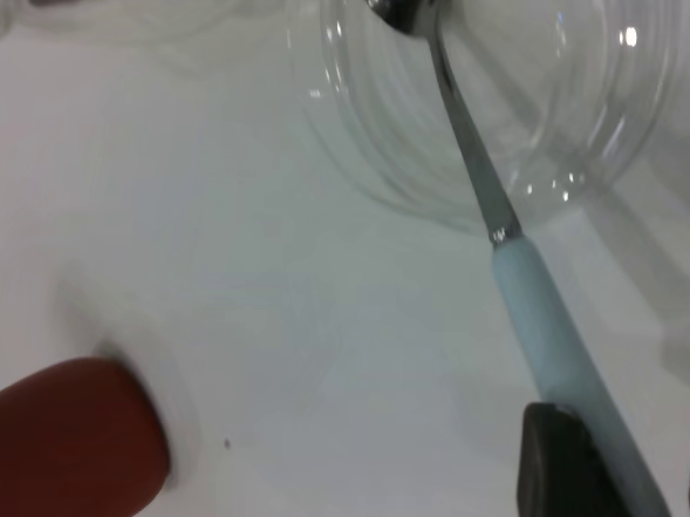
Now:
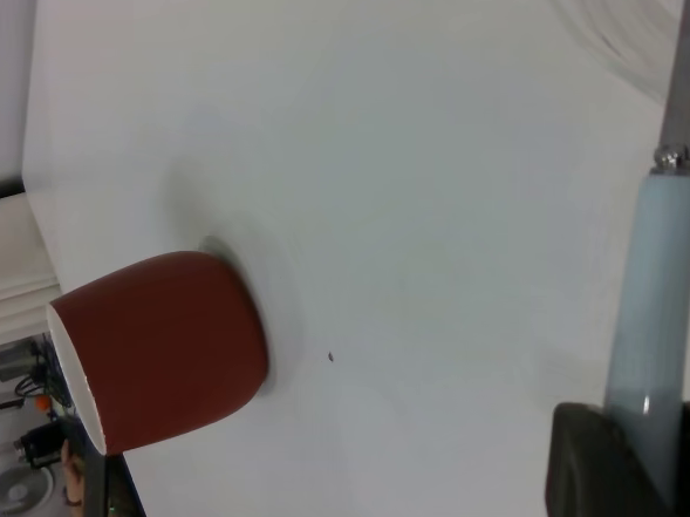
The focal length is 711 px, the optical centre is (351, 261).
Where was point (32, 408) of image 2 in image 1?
out of view
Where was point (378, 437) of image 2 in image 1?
[279, 513]
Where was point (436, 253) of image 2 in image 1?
[304, 338]
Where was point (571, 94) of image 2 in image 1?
[384, 203]
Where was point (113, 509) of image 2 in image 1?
out of view
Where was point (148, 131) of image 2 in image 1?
[31, 245]
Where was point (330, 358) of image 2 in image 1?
[227, 445]
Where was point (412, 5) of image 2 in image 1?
[255, 134]
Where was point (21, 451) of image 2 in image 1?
out of view
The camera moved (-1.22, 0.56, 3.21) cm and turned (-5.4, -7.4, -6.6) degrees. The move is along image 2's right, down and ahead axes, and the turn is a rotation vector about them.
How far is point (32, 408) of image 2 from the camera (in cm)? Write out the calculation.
In image 1: out of view, so can't triangulate
Estimated depth ≈ 268.2 cm
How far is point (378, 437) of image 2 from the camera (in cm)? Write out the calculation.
In image 1: (279, 513)
Lens distortion: small
With the camera's turn undone = (279, 513) rotated by (5.4, 7.4, 6.6) degrees = (348, 434)
Shift in x = 348 - 378 = -30 px
Pixels from centre = 348 - 351 = -3 px
Depth = (focal length · move right - pixels from centre · move ahead) / shift = (711 · (-1.22) - (-3) · 3.21) / (-30) = (-867.42 - (-9.63)) / (-30) = -857.79 / (-30) = 28.6 cm
